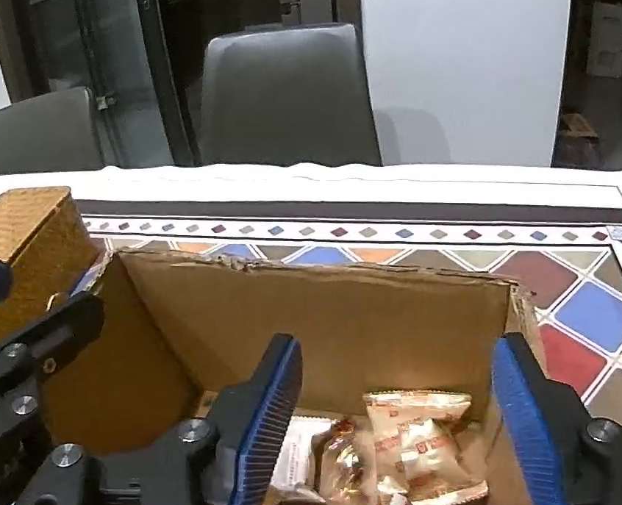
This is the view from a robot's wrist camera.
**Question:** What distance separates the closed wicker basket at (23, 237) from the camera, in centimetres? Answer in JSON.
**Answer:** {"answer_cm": 41.3}

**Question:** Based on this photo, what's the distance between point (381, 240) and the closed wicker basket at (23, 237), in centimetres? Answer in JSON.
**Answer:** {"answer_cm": 38.9}

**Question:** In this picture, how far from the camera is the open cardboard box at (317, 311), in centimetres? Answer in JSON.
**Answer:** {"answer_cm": 24.5}

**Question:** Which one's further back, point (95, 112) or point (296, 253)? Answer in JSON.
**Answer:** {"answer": "point (95, 112)"}

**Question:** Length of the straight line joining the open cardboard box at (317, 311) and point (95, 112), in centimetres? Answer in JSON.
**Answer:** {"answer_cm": 79.5}

